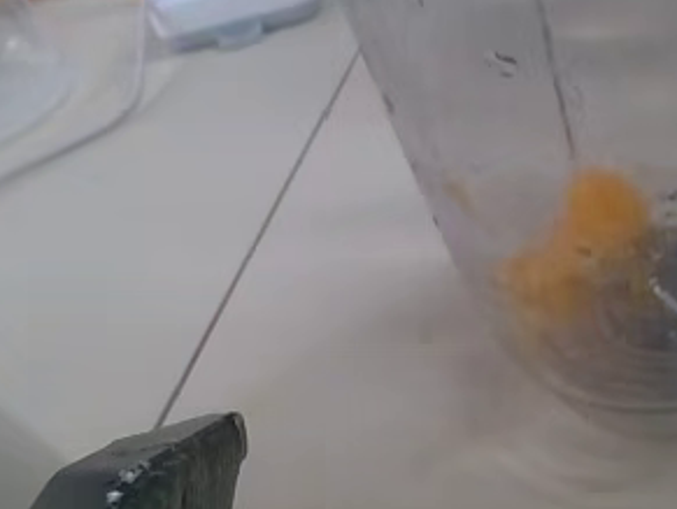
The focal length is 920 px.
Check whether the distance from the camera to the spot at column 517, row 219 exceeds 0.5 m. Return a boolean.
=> False
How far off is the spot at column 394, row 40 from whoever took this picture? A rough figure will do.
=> About 0.17 m.
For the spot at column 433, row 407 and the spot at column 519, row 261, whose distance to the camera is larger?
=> The spot at column 433, row 407.
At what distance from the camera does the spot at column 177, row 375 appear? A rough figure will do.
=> About 0.31 m.
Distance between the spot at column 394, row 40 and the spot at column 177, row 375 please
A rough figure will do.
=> About 0.17 m.
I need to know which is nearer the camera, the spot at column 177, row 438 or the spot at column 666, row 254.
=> The spot at column 177, row 438.
